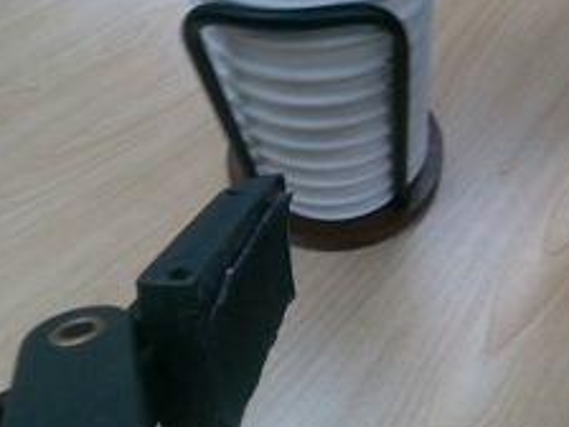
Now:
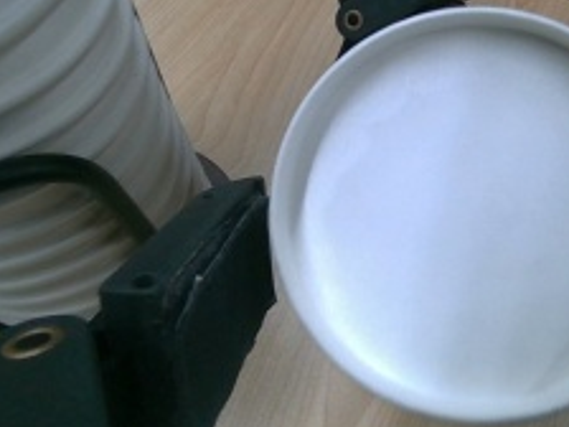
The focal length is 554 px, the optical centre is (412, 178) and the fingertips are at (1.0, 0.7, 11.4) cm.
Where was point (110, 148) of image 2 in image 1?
[412, 19]
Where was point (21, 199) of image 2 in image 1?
[349, 38]
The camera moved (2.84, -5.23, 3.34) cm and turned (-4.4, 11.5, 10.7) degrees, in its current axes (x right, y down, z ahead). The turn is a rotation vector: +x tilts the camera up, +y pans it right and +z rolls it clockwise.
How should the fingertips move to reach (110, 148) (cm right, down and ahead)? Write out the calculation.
Same point in image 1: (412, 19)
Lens distortion: small
Corrected for the turn = (412, 19) rotated by (4.4, -11.5, -10.7) degrees = (263, -19)
Disparity in y = -19 - 148 = -167 px
Pixels from centre = -19 - 178 = -197 px
Depth = (focal length × move down - pixels from centre × move ahead) / disparity = (554 × (-5.23) - (-197) × 3.34) / (-167) = (-2897.42 - (-657.98)) / (-167) = -2239.44 / (-167) = 13.4 cm
Right of the camera = (x - centre x) × depth / focal length = (110 - 412) × 13.4 / 554 = -7.3 cm
Down from the camera = (y - centre y) × depth / focal length = (148 - 178) × 13.4 / 554 = -0.7 cm
From the fingertips = (right, down, depth) - fingertips = (-7.3, -0.7, 13.4) - (1.0, 0.7, 11.4) = (-8.3, -1.4, 2.0) cm
If I closed now, would that point be between the fingertips? no
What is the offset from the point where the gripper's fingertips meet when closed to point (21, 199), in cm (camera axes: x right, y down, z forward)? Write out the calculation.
Same point in image 1: (349, 38)
Lens distortion: small
Corrected for the turn = (349, 38) rotated by (4.4, -11.5, -10.7) degrees = (198, 10)
Disparity in y = 10 - 199 = -189 px
Pixels from centre = 10 - 178 = -168 px
Depth = (focal length × move down - pixels from centre × move ahead) / disparity = (554 × (-5.23) - (-168) × 3.34) / (-189) = (-2897.42 - (-561.12)) / (-189) = -2336.3 / (-189) = 12.4 cm
Right of the camera ≈ -8.9 cm
Down from the camera ≈ 0.5 cm
From the fingertips = (right, down, depth) - fingertips = (-8.9, 0.5, 12.4) - (1.0, 0.7, 11.4) = (-9.9, -0.2, 1.0) cm
If I closed now, would that point be between the fingertips? no
